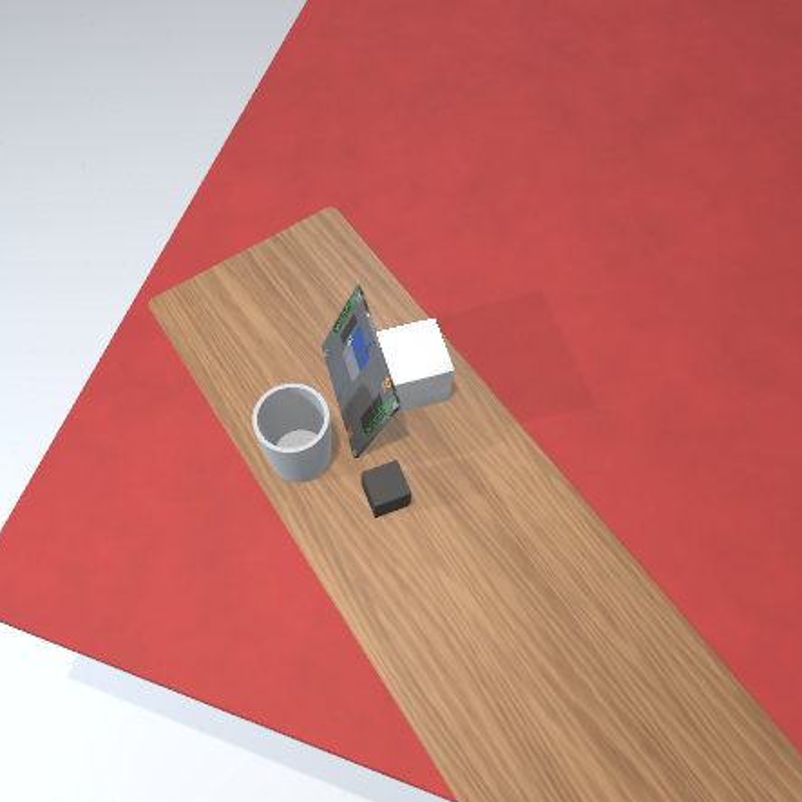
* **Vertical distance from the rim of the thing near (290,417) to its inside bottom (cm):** 7.6
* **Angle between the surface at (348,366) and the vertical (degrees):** 24
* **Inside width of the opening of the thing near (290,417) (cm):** 5.5
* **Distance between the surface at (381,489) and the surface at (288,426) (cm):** 11.0
